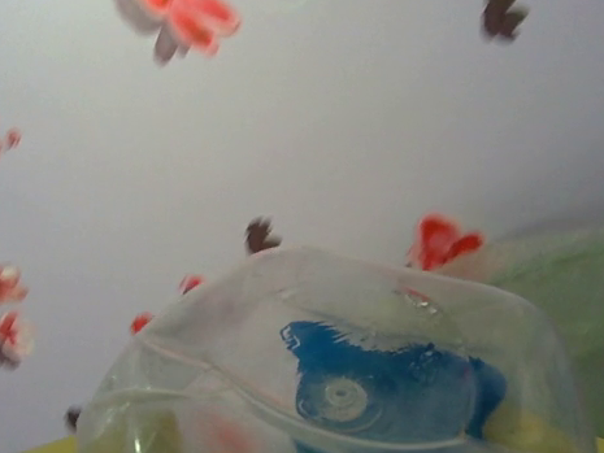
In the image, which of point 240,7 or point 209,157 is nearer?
point 240,7

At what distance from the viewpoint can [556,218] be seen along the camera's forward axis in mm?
444

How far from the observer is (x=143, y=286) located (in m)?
0.497

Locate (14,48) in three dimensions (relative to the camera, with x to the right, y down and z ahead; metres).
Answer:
(-0.229, -0.142, 0.401)

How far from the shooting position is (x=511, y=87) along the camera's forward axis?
15.59 inches

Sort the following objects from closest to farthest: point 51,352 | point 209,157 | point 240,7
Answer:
1. point 240,7
2. point 209,157
3. point 51,352

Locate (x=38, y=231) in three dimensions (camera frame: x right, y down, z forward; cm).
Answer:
(-24.9, 0.5, 47.5)

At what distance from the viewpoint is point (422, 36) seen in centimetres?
38.2

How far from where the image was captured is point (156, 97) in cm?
41.4

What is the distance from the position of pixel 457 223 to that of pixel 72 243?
1.178 ft

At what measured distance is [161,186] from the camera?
0.449 metres

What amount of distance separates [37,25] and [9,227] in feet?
0.629

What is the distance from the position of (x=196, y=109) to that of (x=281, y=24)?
0.097m

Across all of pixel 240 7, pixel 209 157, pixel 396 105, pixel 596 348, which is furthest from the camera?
pixel 209 157

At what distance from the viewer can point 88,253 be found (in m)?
0.483

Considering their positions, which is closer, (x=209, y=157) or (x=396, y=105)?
(x=396, y=105)

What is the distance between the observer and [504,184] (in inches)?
17.00

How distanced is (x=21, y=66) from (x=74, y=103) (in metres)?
0.048

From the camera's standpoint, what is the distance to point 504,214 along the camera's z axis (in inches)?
17.49

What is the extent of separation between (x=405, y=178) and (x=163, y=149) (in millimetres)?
209

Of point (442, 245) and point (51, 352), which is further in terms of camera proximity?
point (51, 352)

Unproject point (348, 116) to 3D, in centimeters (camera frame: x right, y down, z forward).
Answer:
(3.8, -9.0, 41.3)

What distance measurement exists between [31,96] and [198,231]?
0.584 ft
